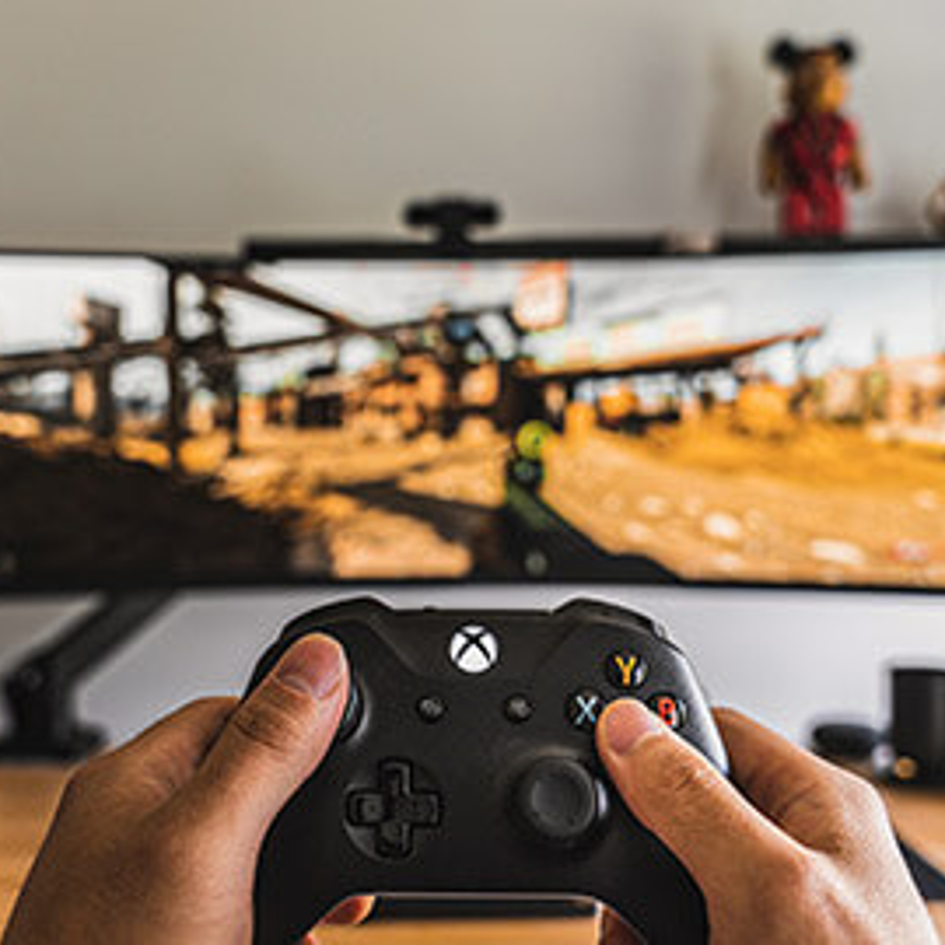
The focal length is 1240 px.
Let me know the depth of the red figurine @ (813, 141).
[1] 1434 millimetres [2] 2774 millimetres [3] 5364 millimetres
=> [1] 1434 millimetres
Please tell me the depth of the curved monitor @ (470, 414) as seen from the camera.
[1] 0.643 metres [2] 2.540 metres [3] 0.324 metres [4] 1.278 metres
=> [4] 1.278 metres
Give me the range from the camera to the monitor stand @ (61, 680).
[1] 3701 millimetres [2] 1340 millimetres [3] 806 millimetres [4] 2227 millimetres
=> [2] 1340 millimetres
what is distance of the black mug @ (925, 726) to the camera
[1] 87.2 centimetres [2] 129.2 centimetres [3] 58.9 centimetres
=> [2] 129.2 centimetres
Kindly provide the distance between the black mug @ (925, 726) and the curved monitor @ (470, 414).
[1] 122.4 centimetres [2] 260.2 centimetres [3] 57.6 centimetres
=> [3] 57.6 centimetres
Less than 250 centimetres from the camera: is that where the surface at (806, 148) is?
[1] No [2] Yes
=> [2] Yes
